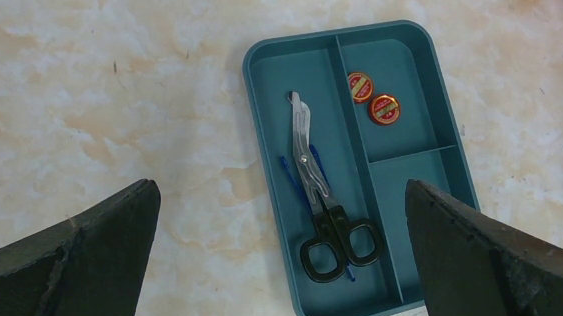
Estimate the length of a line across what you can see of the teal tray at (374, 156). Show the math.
Physical size ≈ 21.8 cm
Edges: (337, 30), (397, 312)
Size in pixels = √((397 - 337)² + (312 - 30)²) = 288 px
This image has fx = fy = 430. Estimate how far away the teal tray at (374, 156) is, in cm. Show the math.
Depth = focal length × physical size / size in pixels = 430 × 21.8 / 288 = 32.5 cm
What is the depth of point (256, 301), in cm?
31.7
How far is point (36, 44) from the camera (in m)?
0.326
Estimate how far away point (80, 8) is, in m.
0.337
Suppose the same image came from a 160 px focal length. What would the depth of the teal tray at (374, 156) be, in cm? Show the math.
Depth = focal length × physical size / size in pixels = 160 × 21.8 / 288 = 12.1 cm
